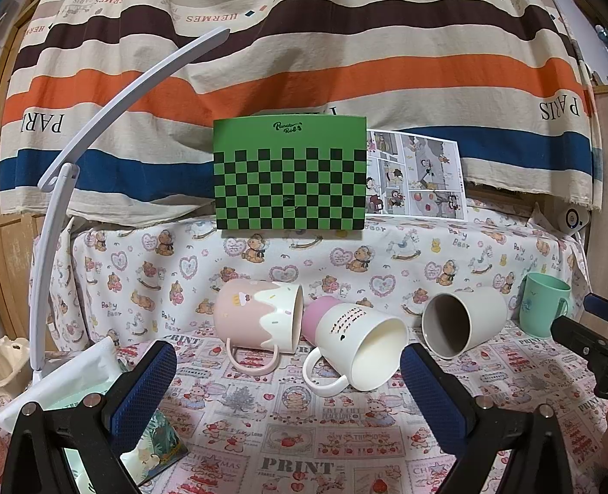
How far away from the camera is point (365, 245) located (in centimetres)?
32.3

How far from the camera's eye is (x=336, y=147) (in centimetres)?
27.6

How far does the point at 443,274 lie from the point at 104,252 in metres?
0.509

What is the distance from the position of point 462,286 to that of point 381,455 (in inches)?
10.70

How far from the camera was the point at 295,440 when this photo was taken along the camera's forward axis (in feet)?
0.564

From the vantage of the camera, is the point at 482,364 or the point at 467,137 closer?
the point at 482,364

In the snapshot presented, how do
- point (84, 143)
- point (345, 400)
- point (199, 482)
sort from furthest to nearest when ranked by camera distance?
1. point (345, 400)
2. point (84, 143)
3. point (199, 482)

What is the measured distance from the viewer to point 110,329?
333mm

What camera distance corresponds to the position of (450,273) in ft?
1.090

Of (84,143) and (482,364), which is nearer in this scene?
(84,143)

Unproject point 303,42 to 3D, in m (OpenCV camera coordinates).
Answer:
(0.006, -0.296, 0.301)

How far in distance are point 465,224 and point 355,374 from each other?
31.0cm

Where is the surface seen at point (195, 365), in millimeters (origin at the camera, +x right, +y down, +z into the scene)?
(-122, 133, 261)

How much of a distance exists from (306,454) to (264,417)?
0.055 m

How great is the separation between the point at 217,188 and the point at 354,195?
0.509ft

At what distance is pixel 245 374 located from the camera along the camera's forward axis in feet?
0.834

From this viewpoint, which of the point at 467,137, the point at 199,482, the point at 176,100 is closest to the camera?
the point at 199,482

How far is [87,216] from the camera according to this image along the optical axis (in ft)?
0.996

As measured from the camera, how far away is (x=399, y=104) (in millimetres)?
400

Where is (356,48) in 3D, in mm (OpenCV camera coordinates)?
(98, -354, 369)

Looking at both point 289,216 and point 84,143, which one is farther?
point 289,216

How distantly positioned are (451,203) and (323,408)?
0.392 meters

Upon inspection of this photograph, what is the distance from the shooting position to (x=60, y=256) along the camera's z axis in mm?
302
